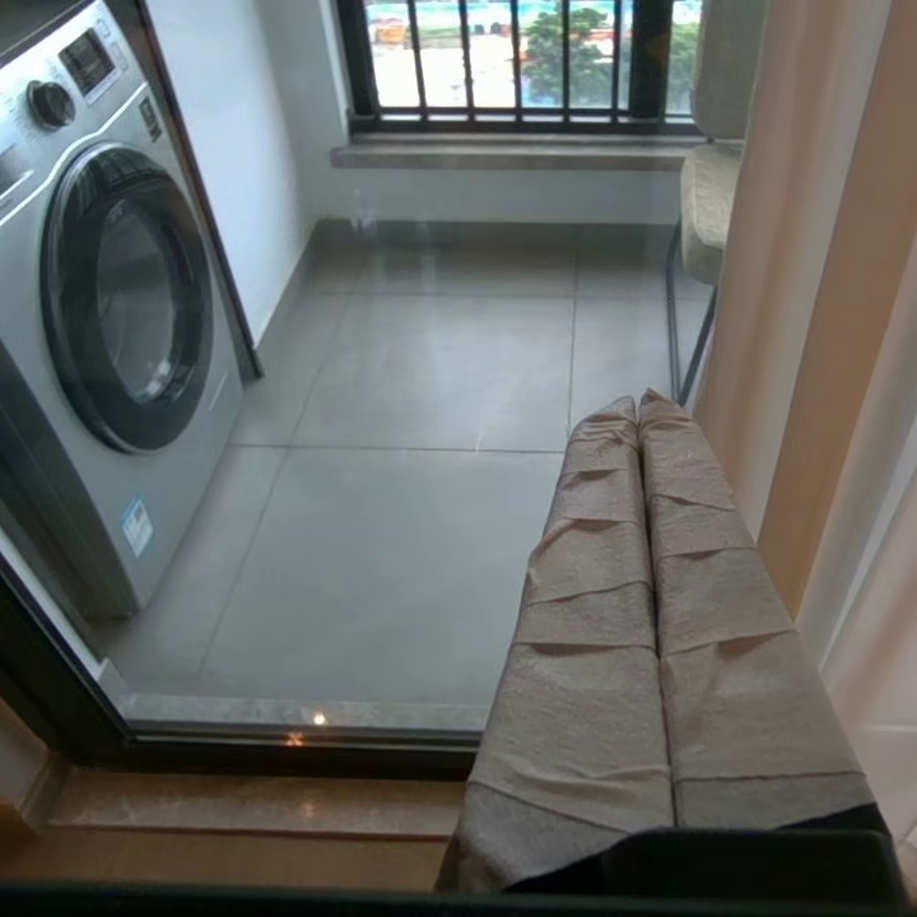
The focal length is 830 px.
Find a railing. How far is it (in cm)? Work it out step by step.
Position in the image: (470, 55)
Endpoints: (347, 66), (668, 66)
Size in the image = 668 - 347 = 321 px
Real size ~ 74.8 cm
Distance from the camera = focal length * real size / size in the image = 830 * 74.8 / 321 = 193.4 cm
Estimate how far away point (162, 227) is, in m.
1.31
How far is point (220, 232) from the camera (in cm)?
156.6
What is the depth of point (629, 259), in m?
2.04
